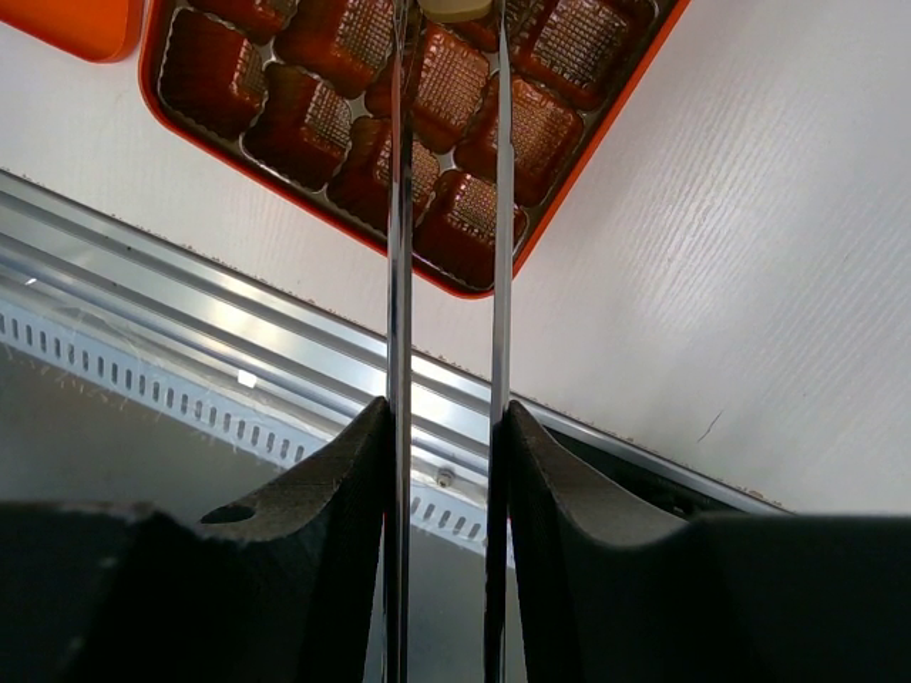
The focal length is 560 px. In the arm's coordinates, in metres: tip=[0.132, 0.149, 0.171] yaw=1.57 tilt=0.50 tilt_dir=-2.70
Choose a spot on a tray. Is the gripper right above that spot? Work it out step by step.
Tray: pixel (274, 84)
Spot straight below the gripper: (522, 252)
Gap right in the picture ≈ -0.106 m
Gap up in the picture ≈ 0.079 m
Picture right, in the arm's axes = (cos(yaw), sin(yaw)) = (cos(1.57), sin(1.57)) = (0.001, 1.000)
Picture up, in the arm's axes = (-sin(yaw), cos(yaw)) = (-1.000, 0.001)
Move = gap right × picture right + gap up × picture up = -0.106 × (0.001, 1.000) + 0.079 × (-1.000, 0.001) = (-0.079, -0.106) m
Goal = tip + move = (0.132, 0.149) + (-0.079, -0.106) = (0.053, 0.043) m
Length of the move = √((-0.079)² + (-0.106)²) = 0.132 m
Lined up (within 0.02 m)? 0.132 ≥ 0.02, so no
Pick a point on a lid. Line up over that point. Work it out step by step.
Lid: pixel (96, 29)
Spot straight below the gripper: (522, 252)
Gap right in the picture ≈ -0.226 m
Gap up in the picture ≈ 0.105 m
Picture right, in the arm's axes = (cos(yaw), sin(yaw)) = (cos(1.57), sin(1.57)) = (0.001, 1.000)
Picture up, in the arm's axes = (-sin(yaw), cos(yaw)) = (-1.000, 0.001)
Move = gap right × picture right + gap up × picture up = -0.226 × (0.001, 1.000) + 0.105 × (-1.000, 0.001) = (-0.105, -0.226) m
Goal = tip + move = (0.132, 0.149) + (-0.105, -0.226) = (0.027, -0.077) m
Length of the move = √((-0.105)² + (-0.226)²) = 0.249 m
Lined up before the move (within 0.02 m)? 0.249 ≥ 0.02, so no
